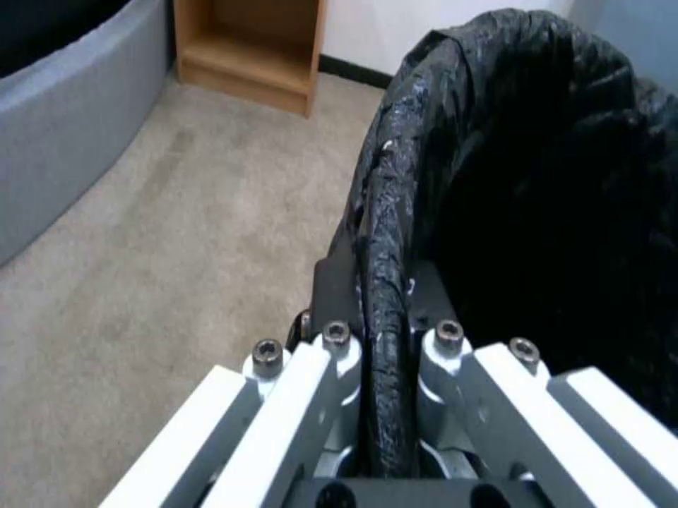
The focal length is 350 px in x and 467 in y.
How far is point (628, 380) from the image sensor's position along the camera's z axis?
0.669 ft

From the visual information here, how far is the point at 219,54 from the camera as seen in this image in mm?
1045

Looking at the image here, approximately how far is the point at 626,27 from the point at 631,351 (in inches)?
48.97

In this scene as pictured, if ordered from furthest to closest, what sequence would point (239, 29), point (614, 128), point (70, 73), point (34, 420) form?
1. point (239, 29)
2. point (70, 73)
3. point (34, 420)
4. point (614, 128)

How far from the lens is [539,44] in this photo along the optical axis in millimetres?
146

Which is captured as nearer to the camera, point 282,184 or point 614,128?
point 614,128

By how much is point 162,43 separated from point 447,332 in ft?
3.529

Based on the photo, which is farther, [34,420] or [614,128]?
[34,420]

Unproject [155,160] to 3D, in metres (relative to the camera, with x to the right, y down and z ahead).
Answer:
(-0.422, -0.161, 0.788)

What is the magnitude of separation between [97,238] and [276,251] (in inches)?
12.80

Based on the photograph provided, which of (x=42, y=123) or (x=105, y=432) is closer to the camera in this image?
(x=105, y=432)

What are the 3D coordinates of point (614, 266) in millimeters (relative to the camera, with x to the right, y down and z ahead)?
(160, 5, 199)

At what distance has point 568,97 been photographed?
0.164m

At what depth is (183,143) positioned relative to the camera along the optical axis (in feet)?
2.793

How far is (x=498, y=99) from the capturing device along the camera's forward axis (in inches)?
5.99

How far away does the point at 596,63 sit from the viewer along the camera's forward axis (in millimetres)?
156

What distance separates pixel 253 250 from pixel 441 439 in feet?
2.096

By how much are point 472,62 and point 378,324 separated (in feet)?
0.299

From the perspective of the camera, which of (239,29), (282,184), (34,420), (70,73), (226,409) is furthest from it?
(239,29)

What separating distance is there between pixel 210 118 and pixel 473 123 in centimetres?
92.8

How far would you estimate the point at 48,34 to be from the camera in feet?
1.914

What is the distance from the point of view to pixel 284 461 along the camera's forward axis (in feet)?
0.198

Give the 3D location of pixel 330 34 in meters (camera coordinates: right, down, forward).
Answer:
(-0.031, -0.599, 1.251)
